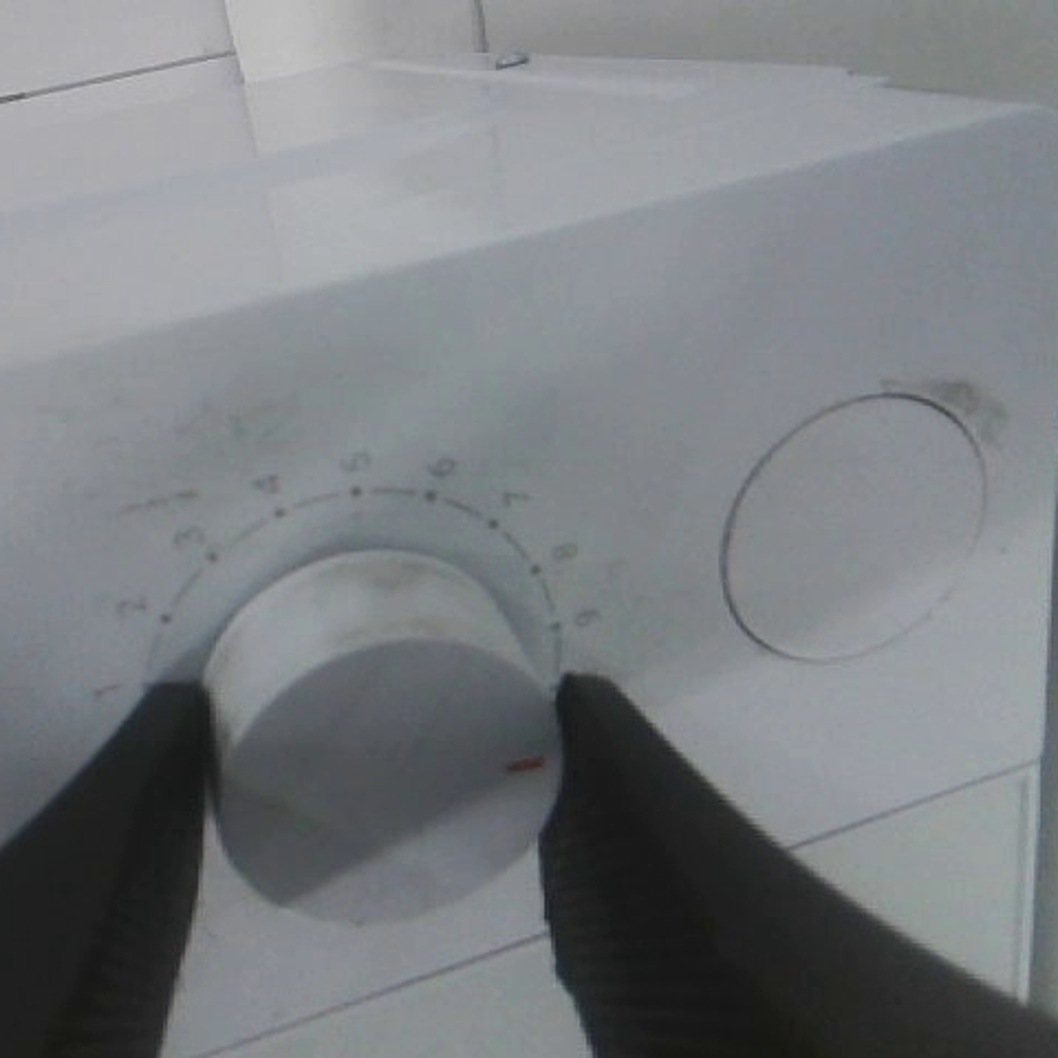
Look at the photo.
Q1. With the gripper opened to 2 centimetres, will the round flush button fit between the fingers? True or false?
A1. false

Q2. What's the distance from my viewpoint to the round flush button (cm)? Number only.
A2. 13.3

